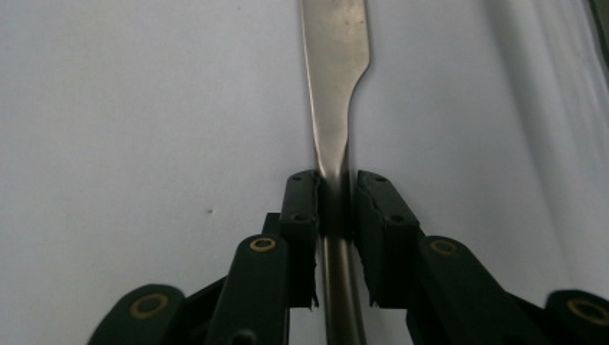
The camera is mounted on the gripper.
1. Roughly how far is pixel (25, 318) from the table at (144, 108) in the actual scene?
About 3.4 in
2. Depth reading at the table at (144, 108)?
About 4.0 in
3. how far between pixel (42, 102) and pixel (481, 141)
About 5.7 in
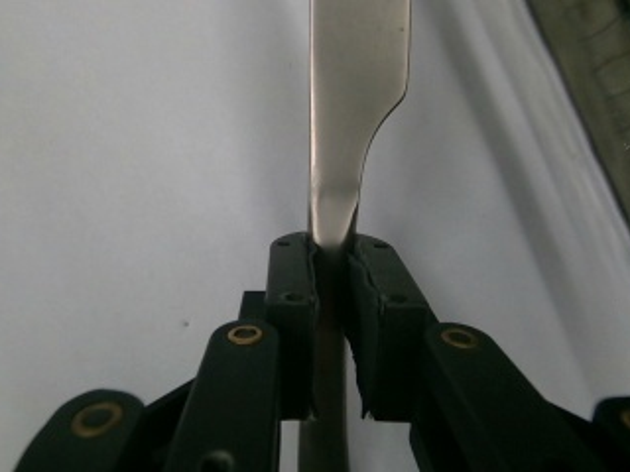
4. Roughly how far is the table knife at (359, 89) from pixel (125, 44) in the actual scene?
About 3.4 in
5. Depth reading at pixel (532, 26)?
About 5.4 in
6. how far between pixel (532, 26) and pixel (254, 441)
About 5.8 in
